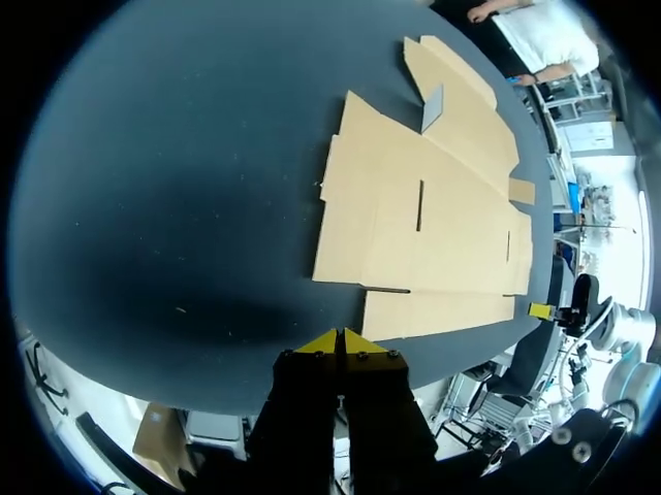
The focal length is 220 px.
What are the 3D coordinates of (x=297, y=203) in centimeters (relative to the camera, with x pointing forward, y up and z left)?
(13.0, 3.1, 2.5)

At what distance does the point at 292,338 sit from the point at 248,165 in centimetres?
11.3

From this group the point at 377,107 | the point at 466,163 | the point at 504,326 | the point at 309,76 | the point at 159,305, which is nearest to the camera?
the point at 159,305

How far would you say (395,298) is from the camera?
161 mm

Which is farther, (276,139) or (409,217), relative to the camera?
(409,217)

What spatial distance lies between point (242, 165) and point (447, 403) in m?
1.962

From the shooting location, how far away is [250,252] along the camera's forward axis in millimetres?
120

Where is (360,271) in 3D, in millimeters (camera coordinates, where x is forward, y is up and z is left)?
(149, -12, -15)

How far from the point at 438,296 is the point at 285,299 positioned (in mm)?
136

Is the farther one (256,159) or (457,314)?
(457,314)

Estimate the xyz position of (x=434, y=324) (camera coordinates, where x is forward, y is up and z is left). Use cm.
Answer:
(18.4, -6.6, -8.9)

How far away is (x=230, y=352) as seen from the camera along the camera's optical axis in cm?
11.6

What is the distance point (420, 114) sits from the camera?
16.9 cm

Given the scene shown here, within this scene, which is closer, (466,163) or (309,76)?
(309,76)

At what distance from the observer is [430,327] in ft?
0.596

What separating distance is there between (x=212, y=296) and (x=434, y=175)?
0.651 ft

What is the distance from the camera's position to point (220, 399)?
0.111 meters

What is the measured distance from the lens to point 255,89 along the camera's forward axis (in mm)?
111

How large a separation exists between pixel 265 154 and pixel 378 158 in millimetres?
81

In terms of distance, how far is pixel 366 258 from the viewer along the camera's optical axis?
150 millimetres

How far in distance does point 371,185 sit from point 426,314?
0.119 metres

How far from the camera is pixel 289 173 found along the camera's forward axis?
0.126 meters

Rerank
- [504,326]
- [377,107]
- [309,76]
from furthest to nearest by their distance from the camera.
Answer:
[504,326] > [377,107] > [309,76]
